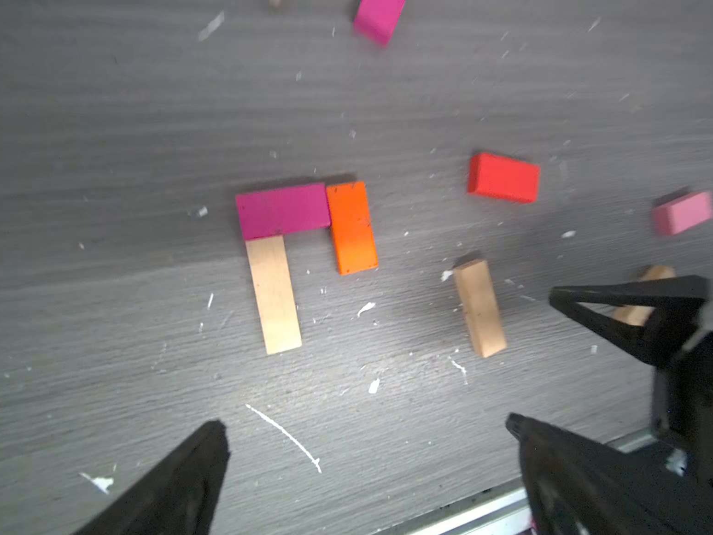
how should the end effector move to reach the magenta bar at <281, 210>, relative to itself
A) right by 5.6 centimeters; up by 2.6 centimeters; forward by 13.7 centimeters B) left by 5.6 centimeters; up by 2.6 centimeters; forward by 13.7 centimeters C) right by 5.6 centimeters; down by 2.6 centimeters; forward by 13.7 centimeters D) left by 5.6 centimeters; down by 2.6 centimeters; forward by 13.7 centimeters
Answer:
B
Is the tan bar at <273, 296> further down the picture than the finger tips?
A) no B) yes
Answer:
A
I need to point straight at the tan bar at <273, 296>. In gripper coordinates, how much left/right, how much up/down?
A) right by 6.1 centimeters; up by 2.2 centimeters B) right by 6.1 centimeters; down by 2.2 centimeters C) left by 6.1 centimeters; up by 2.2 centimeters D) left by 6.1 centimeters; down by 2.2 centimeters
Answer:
D
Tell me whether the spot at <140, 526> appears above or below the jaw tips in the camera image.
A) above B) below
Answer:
B
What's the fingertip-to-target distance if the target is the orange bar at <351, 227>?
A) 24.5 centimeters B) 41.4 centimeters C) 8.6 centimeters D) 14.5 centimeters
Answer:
D
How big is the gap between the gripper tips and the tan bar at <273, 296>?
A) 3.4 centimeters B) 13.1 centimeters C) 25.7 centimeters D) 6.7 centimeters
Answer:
B
